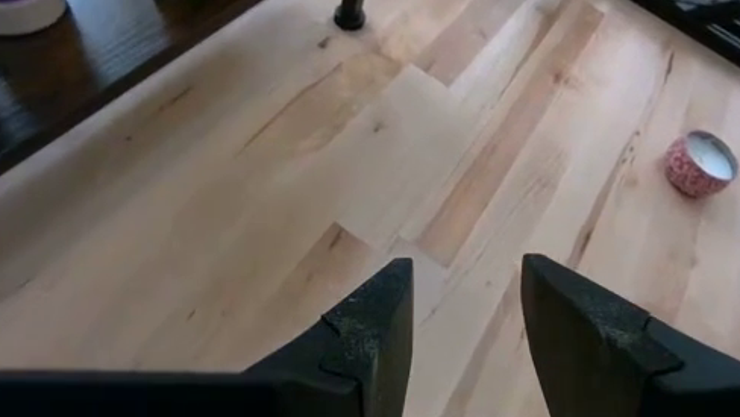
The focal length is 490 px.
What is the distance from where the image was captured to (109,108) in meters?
0.37

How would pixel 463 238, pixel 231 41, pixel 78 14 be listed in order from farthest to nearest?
pixel 231 41, pixel 463 238, pixel 78 14

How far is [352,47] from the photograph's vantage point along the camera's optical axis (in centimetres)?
45.3

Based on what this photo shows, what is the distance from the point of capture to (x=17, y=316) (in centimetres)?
29.5

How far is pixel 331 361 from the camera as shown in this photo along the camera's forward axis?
63mm

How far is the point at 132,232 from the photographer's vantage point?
0.33m

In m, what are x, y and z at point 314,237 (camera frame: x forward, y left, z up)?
(0.353, 0.038, -0.020)

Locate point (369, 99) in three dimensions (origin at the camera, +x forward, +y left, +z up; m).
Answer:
(0.427, 0.000, 0.095)

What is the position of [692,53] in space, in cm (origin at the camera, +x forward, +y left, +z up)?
(57.7, -40.8, 19.6)

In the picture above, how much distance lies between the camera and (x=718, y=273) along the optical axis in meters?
0.41

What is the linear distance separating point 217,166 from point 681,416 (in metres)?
0.35

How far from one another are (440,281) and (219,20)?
0.729 ft

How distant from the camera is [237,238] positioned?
342mm

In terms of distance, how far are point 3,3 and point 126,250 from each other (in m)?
0.15

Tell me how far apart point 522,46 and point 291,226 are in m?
0.33

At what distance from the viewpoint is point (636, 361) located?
0.06 metres

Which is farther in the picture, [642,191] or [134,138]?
[642,191]

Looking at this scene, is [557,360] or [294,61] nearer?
[557,360]

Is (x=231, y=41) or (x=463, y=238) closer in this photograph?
(x=463, y=238)

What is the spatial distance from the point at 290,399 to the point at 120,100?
391 mm

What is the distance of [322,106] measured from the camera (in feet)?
1.35

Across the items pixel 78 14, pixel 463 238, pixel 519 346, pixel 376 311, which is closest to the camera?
pixel 376 311

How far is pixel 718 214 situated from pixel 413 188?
308mm
